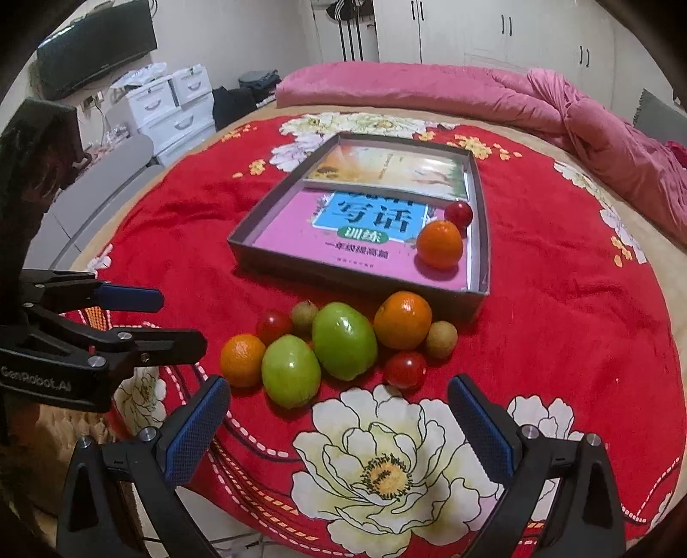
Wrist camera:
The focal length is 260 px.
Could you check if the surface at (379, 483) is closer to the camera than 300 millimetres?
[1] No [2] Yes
2
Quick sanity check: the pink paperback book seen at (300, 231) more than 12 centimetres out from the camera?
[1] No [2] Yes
2
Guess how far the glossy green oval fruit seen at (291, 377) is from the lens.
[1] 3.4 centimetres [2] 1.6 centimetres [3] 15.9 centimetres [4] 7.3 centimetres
3
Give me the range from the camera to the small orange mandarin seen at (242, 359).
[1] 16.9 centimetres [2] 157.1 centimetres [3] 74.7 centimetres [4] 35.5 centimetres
1
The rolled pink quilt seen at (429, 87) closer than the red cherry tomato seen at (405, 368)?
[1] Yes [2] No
2
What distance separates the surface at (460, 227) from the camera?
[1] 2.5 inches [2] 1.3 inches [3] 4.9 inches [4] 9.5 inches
4
